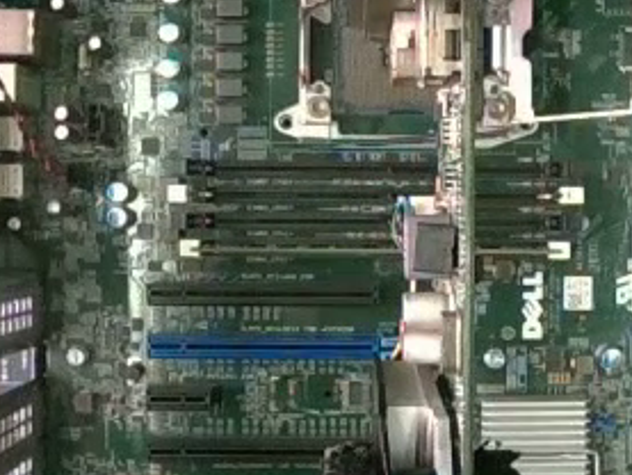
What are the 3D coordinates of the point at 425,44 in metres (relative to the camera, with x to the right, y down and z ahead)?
(0.018, -0.031, 0.142)

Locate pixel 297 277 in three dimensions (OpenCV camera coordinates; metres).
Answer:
(-0.007, 0.015, 0.353)

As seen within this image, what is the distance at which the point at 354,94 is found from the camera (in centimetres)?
35.0

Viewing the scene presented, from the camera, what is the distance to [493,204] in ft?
1.135

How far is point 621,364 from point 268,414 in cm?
14.0

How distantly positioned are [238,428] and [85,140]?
12.7 centimetres

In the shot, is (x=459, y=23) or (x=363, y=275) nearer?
(x=459, y=23)

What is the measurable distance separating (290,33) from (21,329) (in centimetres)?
15.2

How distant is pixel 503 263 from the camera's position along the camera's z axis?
0.346m

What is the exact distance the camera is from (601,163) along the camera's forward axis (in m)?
0.347

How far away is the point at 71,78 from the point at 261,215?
9.2 cm

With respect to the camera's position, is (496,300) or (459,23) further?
(496,300)

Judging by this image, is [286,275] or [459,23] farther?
[286,275]

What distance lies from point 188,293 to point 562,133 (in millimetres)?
158

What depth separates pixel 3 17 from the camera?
0.330 metres

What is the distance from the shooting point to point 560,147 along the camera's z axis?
348mm

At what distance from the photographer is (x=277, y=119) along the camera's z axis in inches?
13.88

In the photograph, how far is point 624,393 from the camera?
0.347 m

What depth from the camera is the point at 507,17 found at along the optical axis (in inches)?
13.36

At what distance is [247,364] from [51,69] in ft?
0.455

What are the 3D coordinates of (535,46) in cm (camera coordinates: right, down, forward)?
(8.5, -7.4, 34.2)
